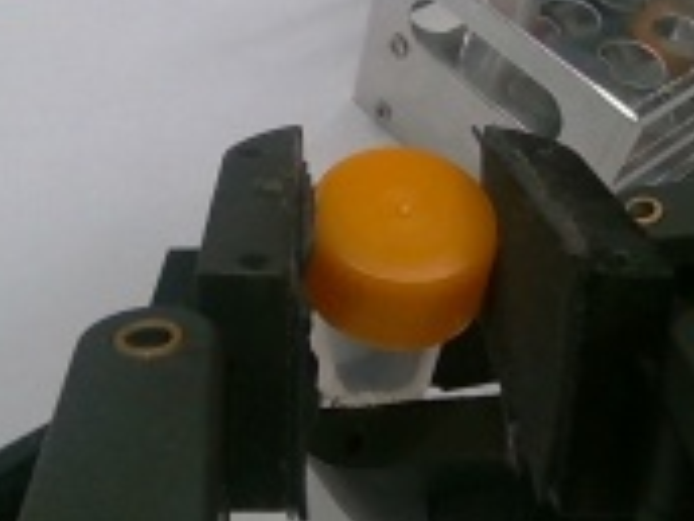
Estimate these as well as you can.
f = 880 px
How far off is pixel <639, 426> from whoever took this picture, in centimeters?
about 8.2cm
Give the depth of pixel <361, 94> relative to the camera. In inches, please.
about 12.7in
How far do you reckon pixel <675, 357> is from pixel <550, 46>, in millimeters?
about 189mm
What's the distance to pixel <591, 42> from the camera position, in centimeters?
about 24.9cm
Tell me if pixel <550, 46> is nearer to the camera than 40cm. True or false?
true
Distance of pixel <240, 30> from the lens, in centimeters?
about 34.6cm
